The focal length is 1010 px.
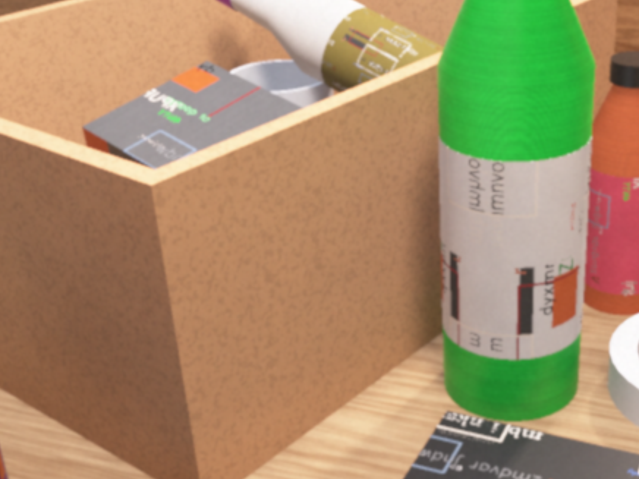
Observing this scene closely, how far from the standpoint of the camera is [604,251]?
23.83 inches

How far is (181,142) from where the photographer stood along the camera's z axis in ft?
1.945

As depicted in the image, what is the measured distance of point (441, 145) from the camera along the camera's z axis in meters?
0.496

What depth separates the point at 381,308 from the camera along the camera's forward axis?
56.3cm

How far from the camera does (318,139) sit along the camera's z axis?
19.20 inches

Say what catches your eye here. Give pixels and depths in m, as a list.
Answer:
- bottle (629, 189): 0.581 m

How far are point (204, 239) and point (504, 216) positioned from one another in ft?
0.466

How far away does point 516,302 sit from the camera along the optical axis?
1.641ft

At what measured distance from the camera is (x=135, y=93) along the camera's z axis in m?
0.766

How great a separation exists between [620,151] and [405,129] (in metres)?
0.133

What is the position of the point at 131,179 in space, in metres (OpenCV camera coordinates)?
(-0.077, -0.025, 0.428)

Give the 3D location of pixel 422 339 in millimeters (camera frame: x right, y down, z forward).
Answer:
(62, 60, 604)

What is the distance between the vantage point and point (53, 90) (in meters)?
0.715
